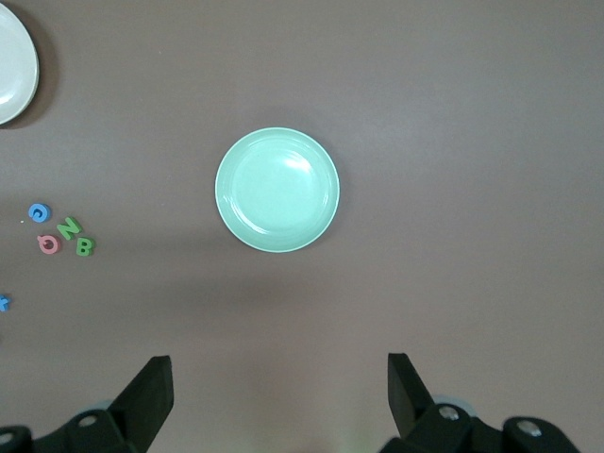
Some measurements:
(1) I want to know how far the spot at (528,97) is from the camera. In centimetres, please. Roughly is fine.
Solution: The camera is 57 centimetres from the spot at (528,97).
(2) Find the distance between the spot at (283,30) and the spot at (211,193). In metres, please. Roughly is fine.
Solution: approx 0.28 metres
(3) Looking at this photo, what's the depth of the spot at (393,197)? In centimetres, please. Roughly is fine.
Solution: About 60 centimetres from the camera.
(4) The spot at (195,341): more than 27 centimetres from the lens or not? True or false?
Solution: True
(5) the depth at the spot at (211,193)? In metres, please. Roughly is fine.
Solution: Approximately 0.61 metres.
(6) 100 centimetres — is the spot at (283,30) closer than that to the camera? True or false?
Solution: True
